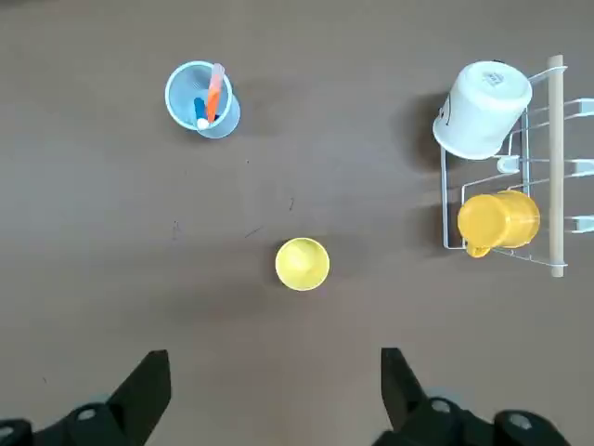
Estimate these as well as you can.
the yellow IKEA cup width estimate (mm) ... 80
